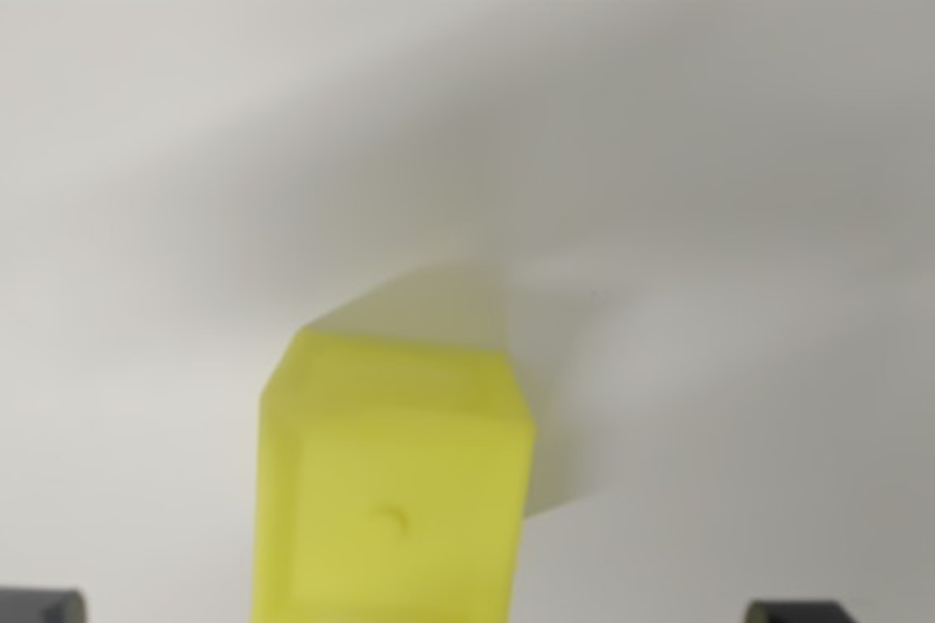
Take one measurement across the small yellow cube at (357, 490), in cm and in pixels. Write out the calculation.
Actual size: about 5.2 cm
Endpoints: (259, 481), (522, 507)
Size in the image = sqrt((522 - 259)^2 + (507 - 481)^2) = 264 px
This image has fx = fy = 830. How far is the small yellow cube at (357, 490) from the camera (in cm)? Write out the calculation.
Depth = focal length * actual size / size in the image = 830 * 5.2 / 264 = 16.3 cm
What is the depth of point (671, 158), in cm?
20.1
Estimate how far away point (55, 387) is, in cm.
21.6
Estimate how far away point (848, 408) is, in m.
0.218
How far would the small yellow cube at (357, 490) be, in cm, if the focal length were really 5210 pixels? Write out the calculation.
Depth = focal length * actual size / size in the image = 5210 * 5.2 / 264 = 102.6 cm
